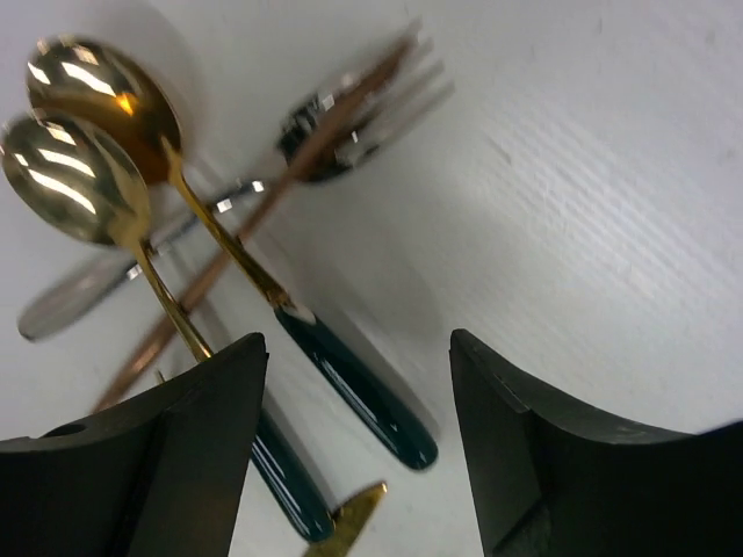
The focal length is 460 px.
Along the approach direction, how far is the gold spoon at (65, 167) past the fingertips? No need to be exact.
26 millimeters ahead.
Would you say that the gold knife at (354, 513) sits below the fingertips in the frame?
Yes.
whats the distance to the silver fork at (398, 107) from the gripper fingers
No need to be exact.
Something like 75 millimeters.
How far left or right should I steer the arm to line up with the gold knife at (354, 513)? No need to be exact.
Estimate: 3 millimeters to the left.
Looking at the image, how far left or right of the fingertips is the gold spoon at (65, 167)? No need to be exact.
81 millimeters to the left, more or less.
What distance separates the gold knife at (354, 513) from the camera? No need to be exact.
188 millimeters, roughly.
